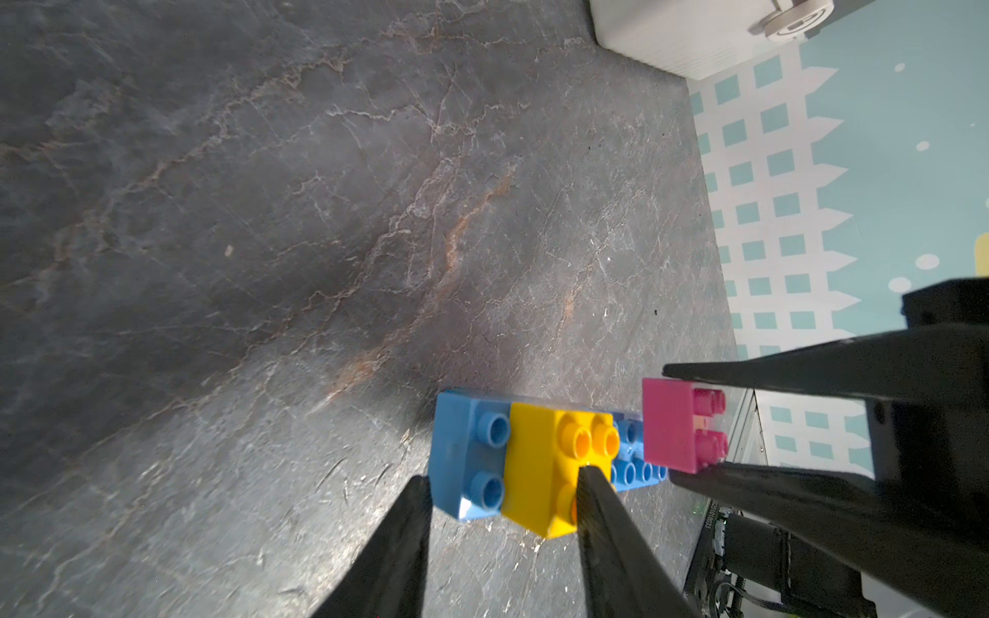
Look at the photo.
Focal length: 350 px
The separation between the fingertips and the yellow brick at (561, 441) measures 22 millimeters.
